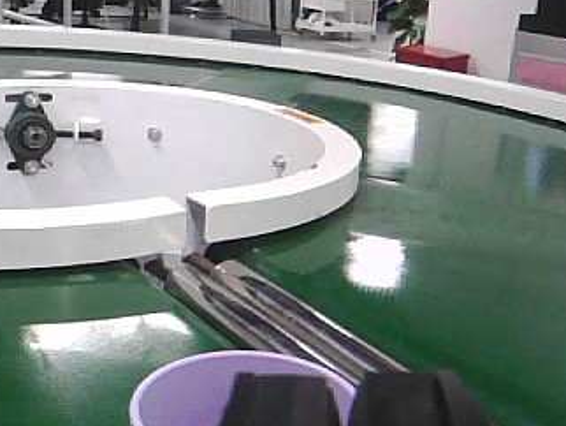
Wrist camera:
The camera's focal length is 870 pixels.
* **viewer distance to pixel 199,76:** 1.488 m
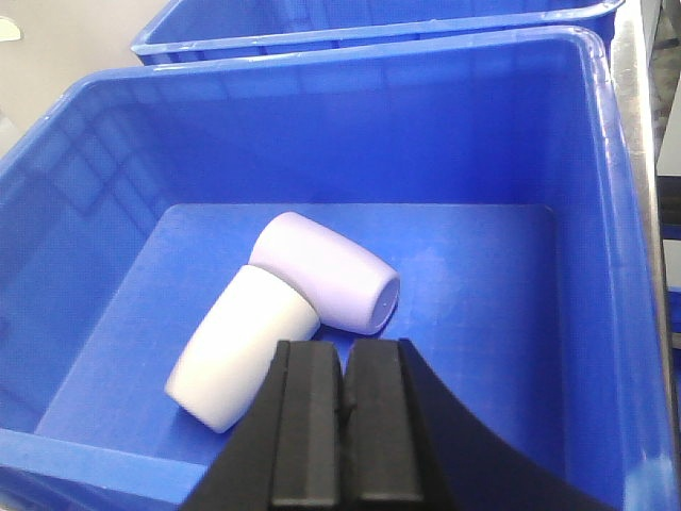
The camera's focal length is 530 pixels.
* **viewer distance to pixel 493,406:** 0.345 m
